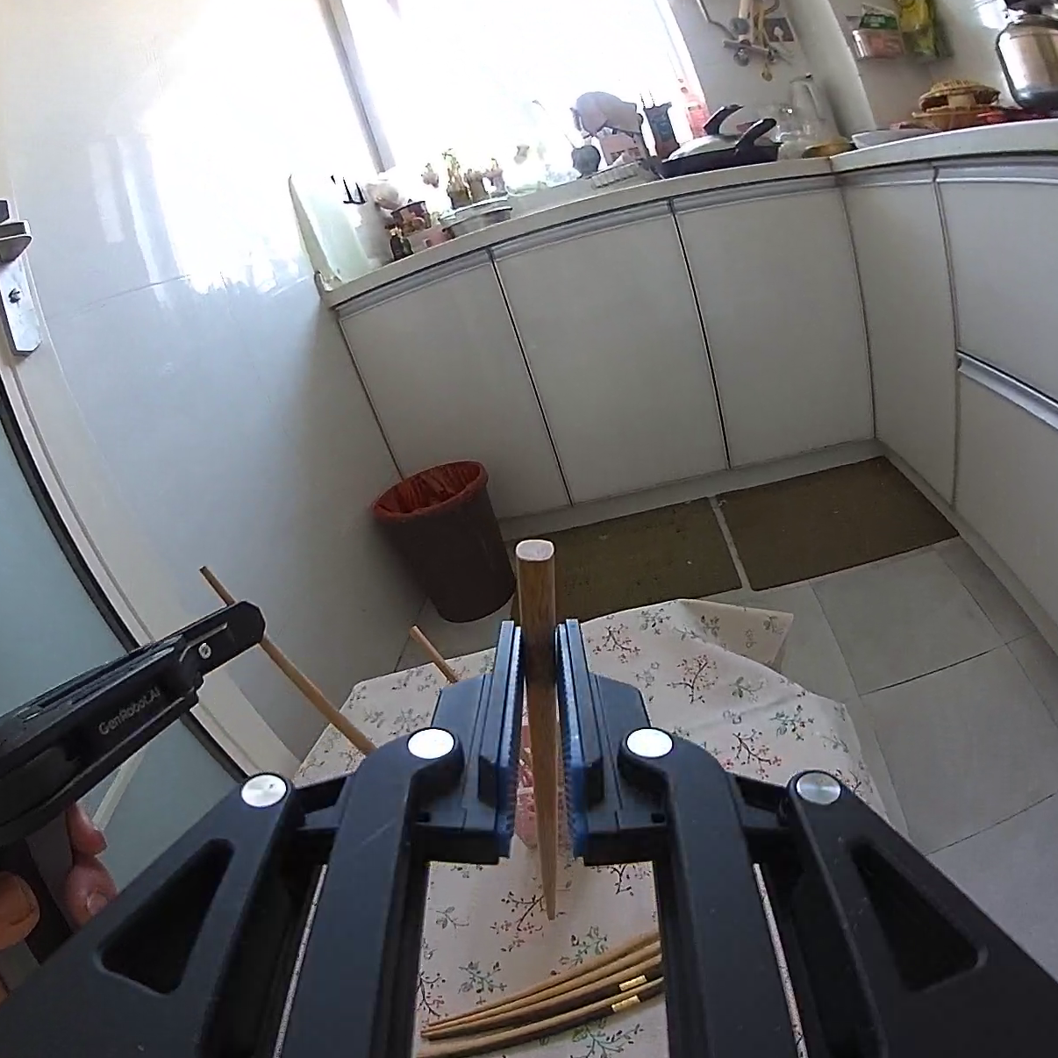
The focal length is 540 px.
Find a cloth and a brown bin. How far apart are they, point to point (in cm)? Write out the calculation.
Cloth: at (726, 691), depth ≈ 50.9 cm
Brown bin: at (446, 533), depth ≈ 109.3 cm
Offset in the image plane ≈ 40.6 cm
Depth offset = 109.3 − 50.9 = 58.4 cm
Total distance = √(offset in the image plane² + depth offset²) = √(40.6² + 58.4²) = 71.1 cm
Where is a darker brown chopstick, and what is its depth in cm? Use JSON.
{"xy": [535, 621], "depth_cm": 12.3}
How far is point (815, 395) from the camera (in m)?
1.150
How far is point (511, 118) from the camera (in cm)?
144.1
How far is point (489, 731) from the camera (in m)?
0.085
